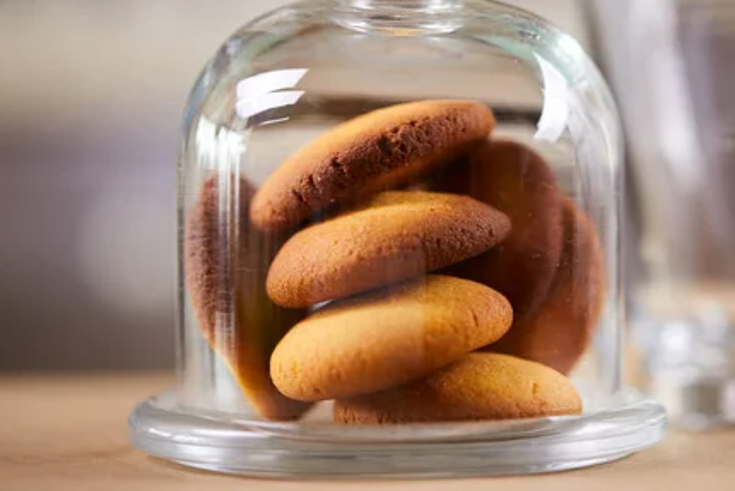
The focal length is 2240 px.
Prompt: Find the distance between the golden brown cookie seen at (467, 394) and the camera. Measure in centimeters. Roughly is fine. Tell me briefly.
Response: The camera is 41 centimeters from the golden brown cookie seen at (467, 394).

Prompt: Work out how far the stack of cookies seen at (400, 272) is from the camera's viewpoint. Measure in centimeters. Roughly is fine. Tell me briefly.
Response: Estimated at 41 centimeters.

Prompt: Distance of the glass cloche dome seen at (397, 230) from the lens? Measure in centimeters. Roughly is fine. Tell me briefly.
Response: Depth: 41 centimeters.

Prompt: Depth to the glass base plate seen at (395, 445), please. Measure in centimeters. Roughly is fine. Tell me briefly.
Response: I'd say 40 centimeters.

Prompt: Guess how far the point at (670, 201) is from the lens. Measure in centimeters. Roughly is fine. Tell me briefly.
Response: Somewhere near 53 centimeters.

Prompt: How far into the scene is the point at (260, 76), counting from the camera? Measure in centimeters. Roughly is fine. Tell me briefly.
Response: Its depth is about 44 centimeters.

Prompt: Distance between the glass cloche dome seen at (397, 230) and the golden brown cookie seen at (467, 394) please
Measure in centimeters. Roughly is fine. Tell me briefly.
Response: Roughly 3 centimeters.

